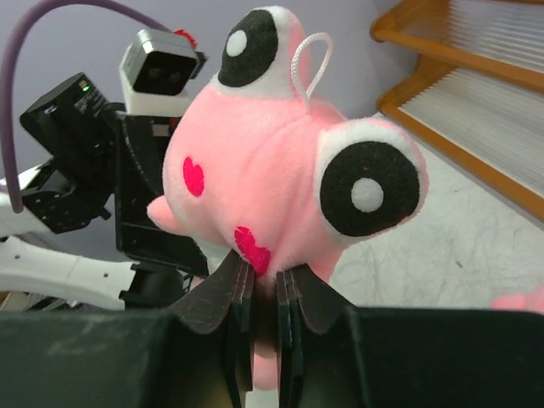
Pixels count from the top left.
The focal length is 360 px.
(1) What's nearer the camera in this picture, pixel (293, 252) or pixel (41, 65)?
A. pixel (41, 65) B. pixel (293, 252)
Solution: B. pixel (293, 252)
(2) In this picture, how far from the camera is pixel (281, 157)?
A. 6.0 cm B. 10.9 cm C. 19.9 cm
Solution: B. 10.9 cm
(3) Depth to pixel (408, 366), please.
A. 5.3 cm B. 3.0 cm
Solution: B. 3.0 cm
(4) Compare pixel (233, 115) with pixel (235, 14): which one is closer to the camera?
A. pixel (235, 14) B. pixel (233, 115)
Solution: B. pixel (233, 115)
